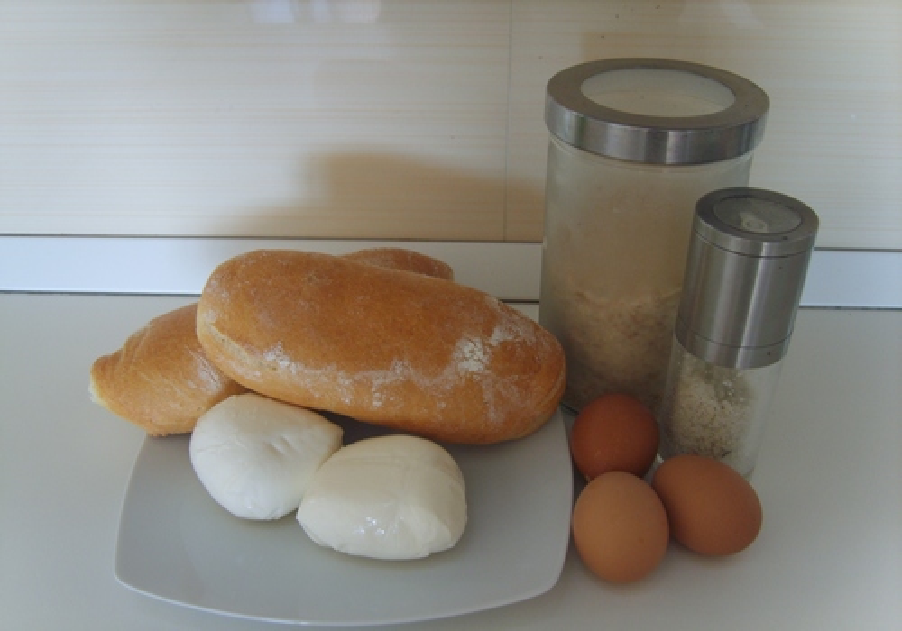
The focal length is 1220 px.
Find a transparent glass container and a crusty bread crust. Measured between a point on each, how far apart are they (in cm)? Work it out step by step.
Transparent glass container: pixel (634, 208), depth ≈ 59.8 cm
Crusty bread crust: pixel (381, 345), depth ≈ 59.6 cm
Gap across the image ≈ 14.1 cm
Depth gap = 59.8 - 59.6 = 0.2 cm
Straight-line distance = sqrt(gap across the image^2 + depth gap^2) = sqrt(14.1^2 + 0.2^2) = 14.1 cm
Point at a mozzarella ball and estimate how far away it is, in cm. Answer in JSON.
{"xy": [386, 500], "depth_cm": 55.5}
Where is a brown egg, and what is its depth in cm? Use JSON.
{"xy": [708, 505], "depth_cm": 56.7}
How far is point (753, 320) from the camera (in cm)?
55.6
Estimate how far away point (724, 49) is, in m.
0.692
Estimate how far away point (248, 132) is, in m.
0.737
